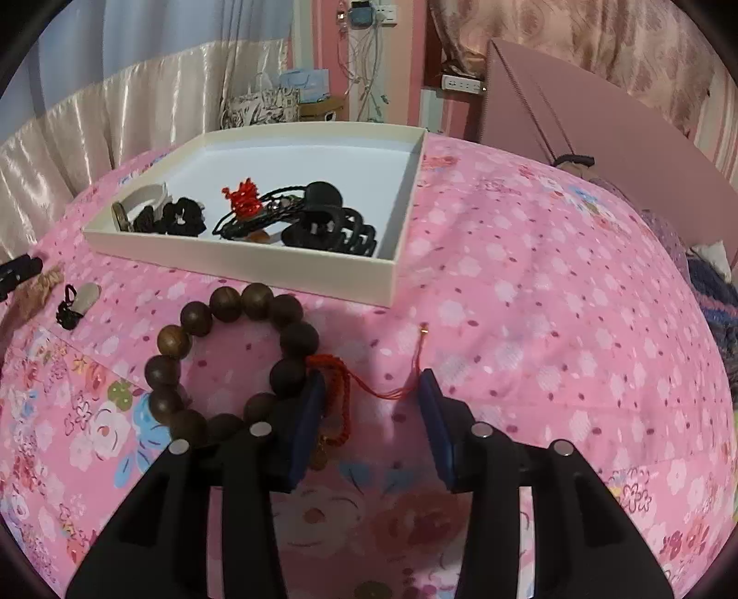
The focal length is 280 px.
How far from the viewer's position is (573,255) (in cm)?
17.9

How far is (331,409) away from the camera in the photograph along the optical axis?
113 mm

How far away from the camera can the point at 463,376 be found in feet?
0.410

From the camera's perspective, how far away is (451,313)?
0.149m

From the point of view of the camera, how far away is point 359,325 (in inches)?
5.71

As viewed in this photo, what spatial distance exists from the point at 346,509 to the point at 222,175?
33.3 centimetres

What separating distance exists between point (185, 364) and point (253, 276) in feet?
0.213

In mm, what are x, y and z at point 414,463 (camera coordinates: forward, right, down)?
(99, 18, 64)

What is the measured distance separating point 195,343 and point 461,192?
23.3 centimetres

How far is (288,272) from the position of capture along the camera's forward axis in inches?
5.82

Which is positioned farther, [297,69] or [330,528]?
[297,69]

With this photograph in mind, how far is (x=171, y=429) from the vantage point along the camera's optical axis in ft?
0.292

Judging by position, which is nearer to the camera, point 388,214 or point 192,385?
point 192,385

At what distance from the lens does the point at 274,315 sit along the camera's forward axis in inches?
5.33

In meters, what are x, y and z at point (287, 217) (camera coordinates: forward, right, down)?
(0.158, -0.048, -0.051)

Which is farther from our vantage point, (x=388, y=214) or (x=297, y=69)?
(x=297, y=69)

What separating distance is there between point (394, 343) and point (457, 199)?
14.9cm
